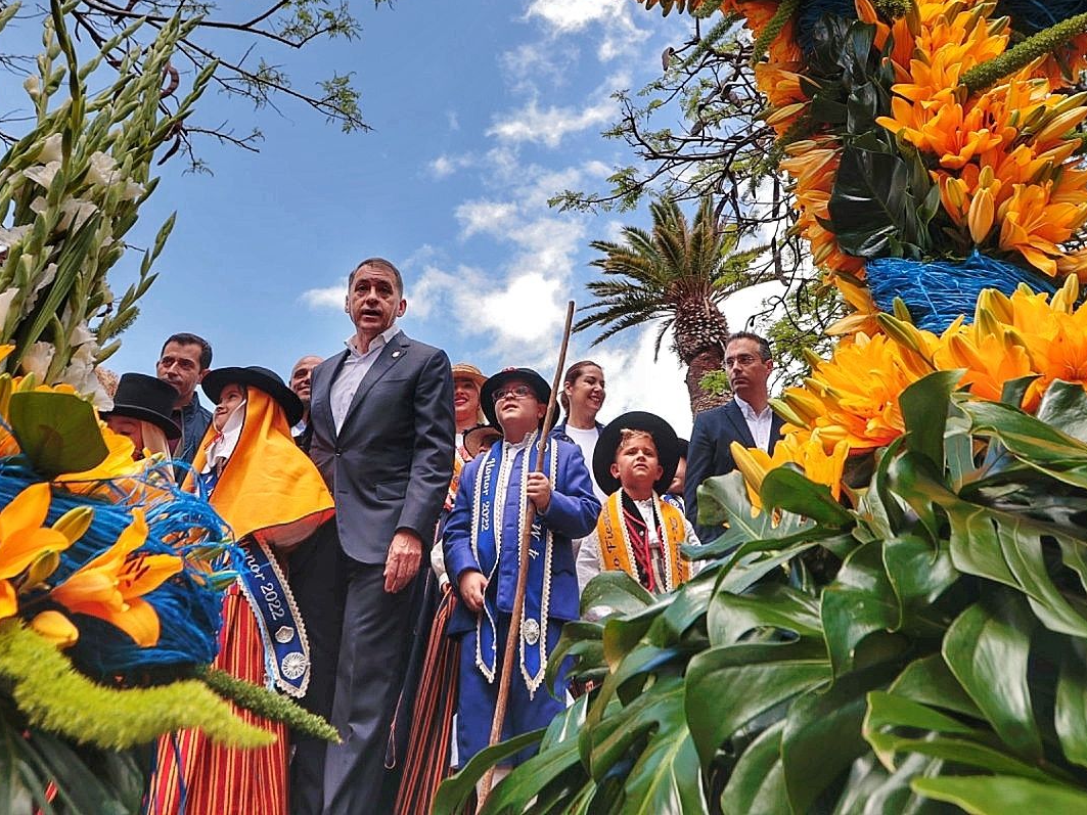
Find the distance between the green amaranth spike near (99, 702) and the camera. Around 89 centimeters.
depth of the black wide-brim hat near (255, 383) Depth: 315 centimeters.
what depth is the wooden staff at Somewhere near 296 centimeters.
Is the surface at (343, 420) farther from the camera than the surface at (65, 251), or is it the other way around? I'd go with the surface at (343, 420).
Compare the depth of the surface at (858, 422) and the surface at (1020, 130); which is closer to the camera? The surface at (858, 422).
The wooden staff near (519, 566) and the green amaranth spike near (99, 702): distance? I get 215 centimeters.
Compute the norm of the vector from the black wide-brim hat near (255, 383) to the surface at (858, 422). About 224 centimeters.
